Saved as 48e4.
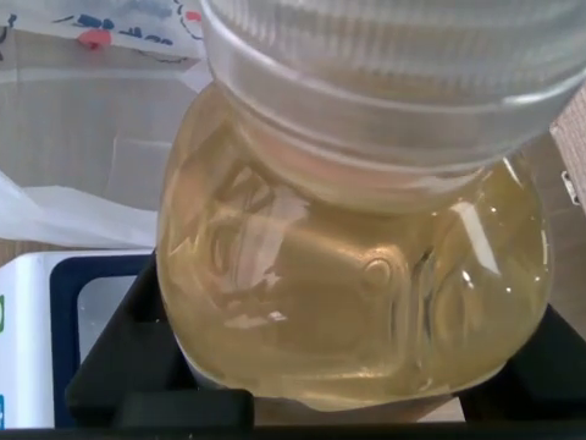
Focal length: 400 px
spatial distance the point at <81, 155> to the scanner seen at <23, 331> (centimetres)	13
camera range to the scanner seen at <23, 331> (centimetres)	19
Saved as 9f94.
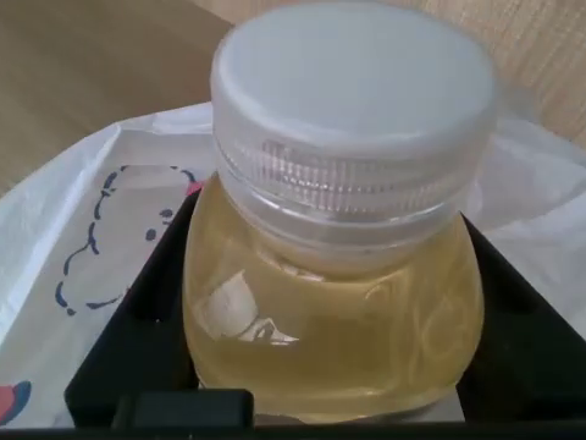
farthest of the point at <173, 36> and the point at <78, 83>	point at <173, 36>
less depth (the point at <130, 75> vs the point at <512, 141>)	point at <512, 141>
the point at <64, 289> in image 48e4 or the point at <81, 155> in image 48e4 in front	point at <64, 289> in image 48e4
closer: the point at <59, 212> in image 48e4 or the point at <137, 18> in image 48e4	point at <59, 212> in image 48e4
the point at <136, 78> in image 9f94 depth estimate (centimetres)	27
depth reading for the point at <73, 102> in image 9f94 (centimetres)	25
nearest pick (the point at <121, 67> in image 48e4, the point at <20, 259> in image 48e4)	point at <20, 259> in image 48e4
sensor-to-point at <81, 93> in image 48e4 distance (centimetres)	28
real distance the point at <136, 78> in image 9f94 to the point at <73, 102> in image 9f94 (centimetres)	5
